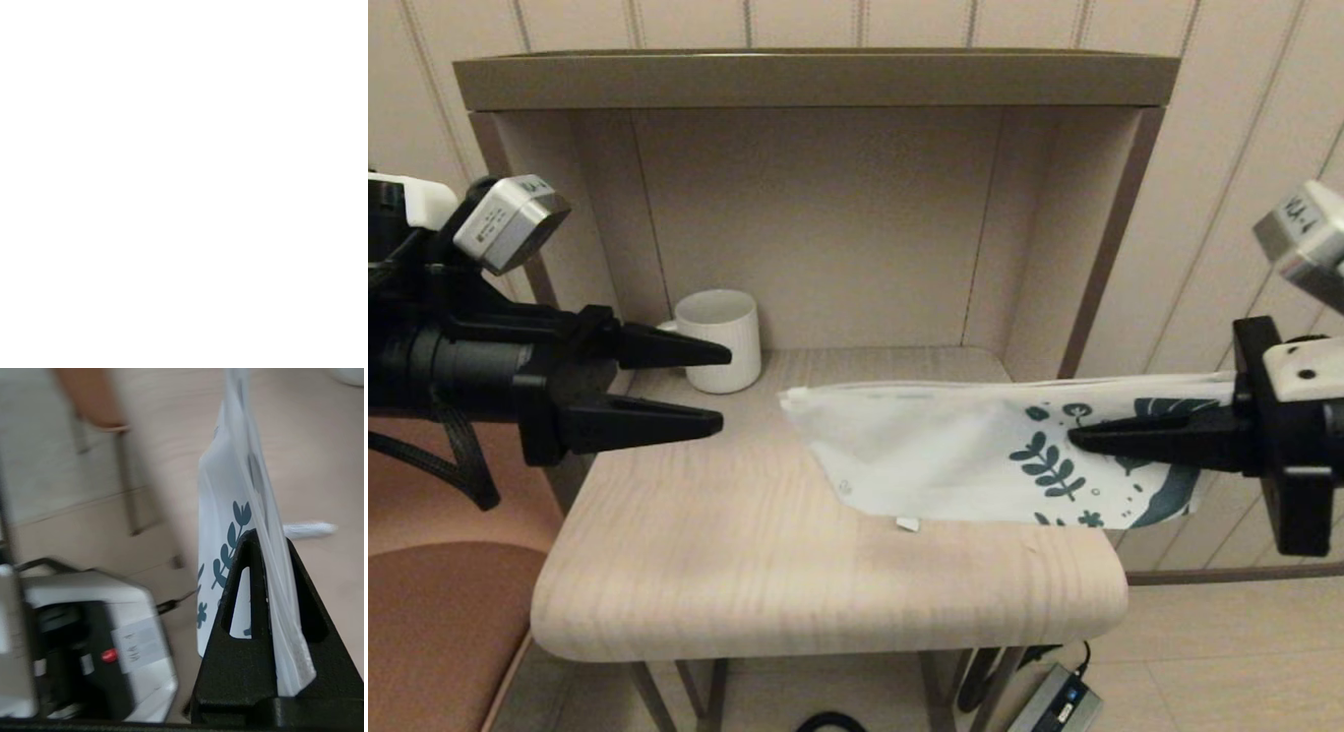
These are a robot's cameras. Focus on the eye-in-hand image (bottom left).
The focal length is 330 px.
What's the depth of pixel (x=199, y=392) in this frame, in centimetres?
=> I'd estimate 38.6 cm.
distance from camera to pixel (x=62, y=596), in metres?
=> Looks like 0.823 m.
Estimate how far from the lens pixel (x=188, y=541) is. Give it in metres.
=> 0.325 m from the camera.
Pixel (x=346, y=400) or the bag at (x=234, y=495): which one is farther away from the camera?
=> Pixel (x=346, y=400) is farther.
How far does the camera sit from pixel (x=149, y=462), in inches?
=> The camera is 14.7 in from pixel (x=149, y=462).
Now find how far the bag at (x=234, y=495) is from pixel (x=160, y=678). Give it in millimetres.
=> 665 mm or so.
